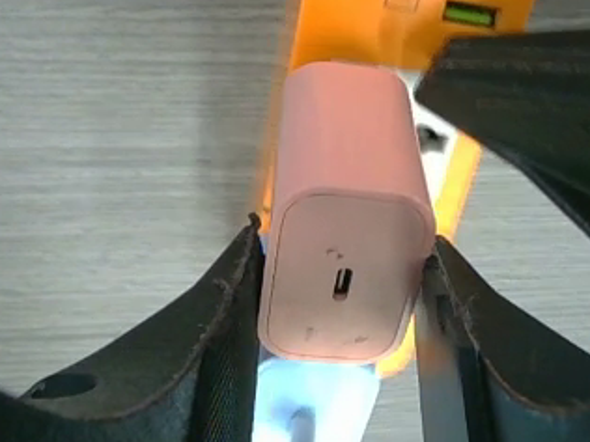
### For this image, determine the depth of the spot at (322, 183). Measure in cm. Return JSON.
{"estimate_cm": 11.9}

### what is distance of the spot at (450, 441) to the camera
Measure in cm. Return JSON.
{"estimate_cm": 9.8}

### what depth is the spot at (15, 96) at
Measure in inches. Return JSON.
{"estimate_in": 7.4}

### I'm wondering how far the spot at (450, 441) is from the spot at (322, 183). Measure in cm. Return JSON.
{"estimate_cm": 4.4}

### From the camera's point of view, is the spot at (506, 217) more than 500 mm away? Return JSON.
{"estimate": false}

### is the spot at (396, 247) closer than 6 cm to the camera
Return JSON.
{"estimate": false}

